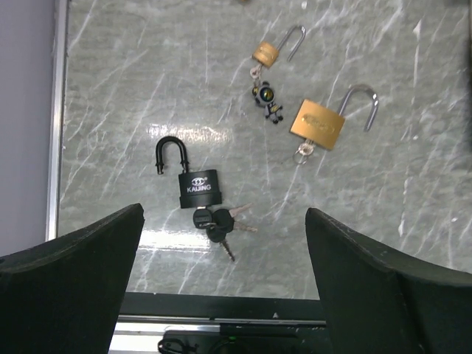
Operator: How deep is the lock seen at (197, 187) relative to the fingertips, in the gripper's pointing direction in centimetres? Tell me briefly.
Robot: Approximately 15.5cm.
Operator: Left or right: which way must the jaws travel to line up with the lock seen at (197, 187)? Tell me briefly.
Robot: Confirmed: left.
